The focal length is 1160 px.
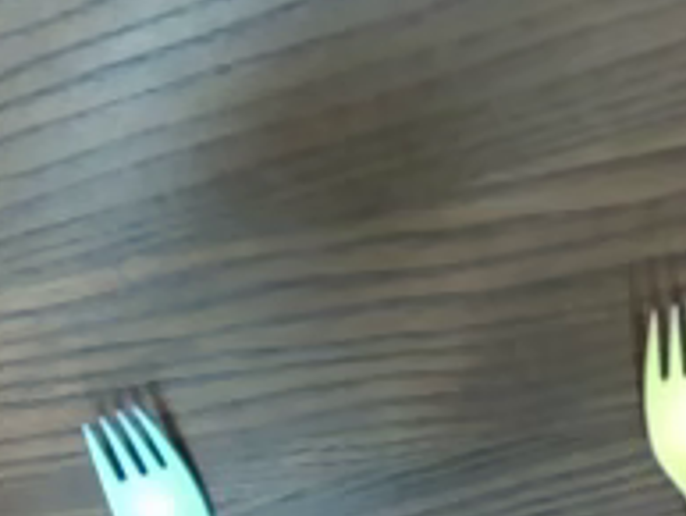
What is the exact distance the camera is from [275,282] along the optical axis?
31.2 centimetres

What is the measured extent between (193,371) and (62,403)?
38 millimetres

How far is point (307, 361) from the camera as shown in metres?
0.318

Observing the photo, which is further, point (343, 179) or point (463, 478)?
point (463, 478)

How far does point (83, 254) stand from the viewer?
1.014 ft

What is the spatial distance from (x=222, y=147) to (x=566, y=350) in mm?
107

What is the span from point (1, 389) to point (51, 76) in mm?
89

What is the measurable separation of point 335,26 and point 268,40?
18 millimetres

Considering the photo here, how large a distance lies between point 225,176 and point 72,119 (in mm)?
43

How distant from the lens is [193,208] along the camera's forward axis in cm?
30.7

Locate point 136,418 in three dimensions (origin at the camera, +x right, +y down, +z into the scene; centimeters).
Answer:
(-5.8, 4.4, 31.9)

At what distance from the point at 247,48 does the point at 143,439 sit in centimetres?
11.1

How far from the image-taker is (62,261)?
309mm

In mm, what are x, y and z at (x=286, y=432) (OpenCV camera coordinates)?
(-17, 48, 323)

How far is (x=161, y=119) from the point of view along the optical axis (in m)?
0.301

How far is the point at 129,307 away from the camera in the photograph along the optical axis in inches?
12.32

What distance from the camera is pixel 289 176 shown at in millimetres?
306

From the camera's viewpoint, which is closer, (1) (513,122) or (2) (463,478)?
(1) (513,122)

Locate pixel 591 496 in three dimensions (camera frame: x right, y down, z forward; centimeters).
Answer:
(6.7, 6.4, 33.0)

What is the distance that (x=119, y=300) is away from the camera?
312 millimetres
